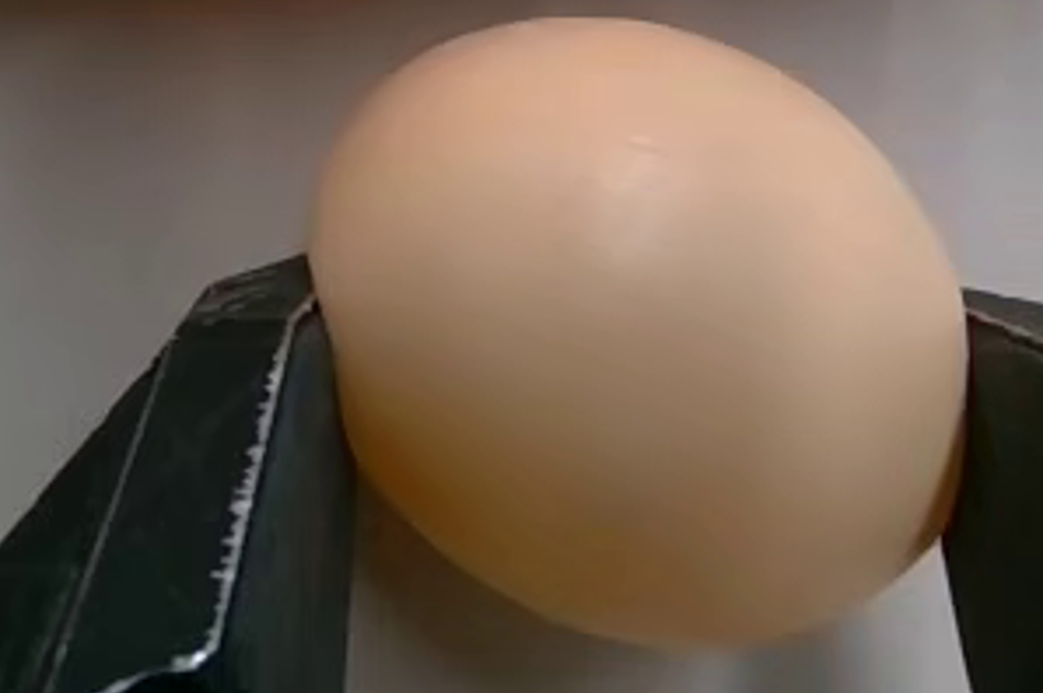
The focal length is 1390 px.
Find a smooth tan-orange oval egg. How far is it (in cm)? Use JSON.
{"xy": [635, 334], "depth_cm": 7.6}
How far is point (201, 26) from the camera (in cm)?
9.7
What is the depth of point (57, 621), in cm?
6.5
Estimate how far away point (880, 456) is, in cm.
8.1
